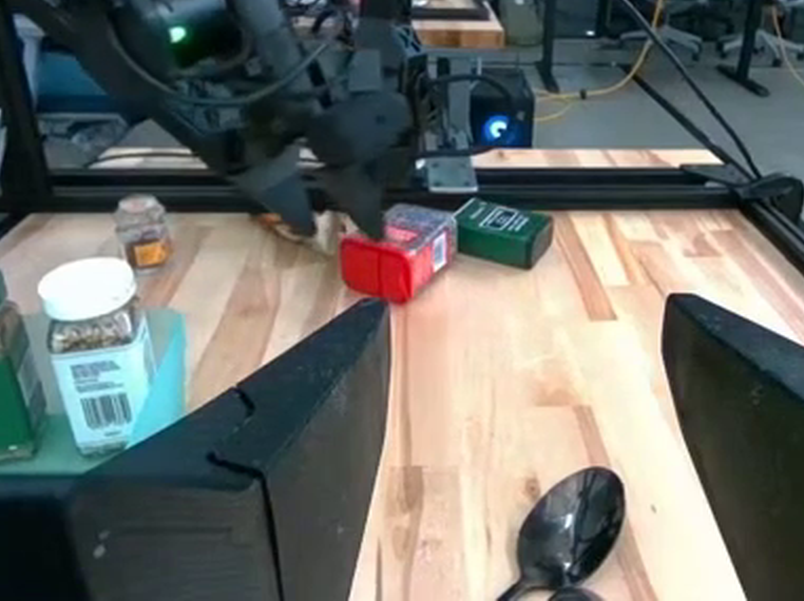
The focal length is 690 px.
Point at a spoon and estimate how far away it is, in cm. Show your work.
Pixel: (572, 526)
Endpoints: (526, 521), (604, 560)
Size in the image = √((604 - 526)² + (560 - 521)²) = 87 px
Actual size ≈ 4.2 cm
Depth = focal length × actual size / size in the image = 690 × 4.2 / 87 = 33.3 cm
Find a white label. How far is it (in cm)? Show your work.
Pixel: (104, 376)
Endpoints: (63, 408), (150, 376)
Size in the image = √((150 - 63)² + (408 - 376)²) = 93 px
Actual size ≈ 5.2 cm
Depth = focal length × actual size / size in the image = 690 × 5.2 / 93 = 38.6 cm
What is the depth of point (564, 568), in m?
0.334
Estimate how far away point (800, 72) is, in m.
4.760
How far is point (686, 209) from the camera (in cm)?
73.8
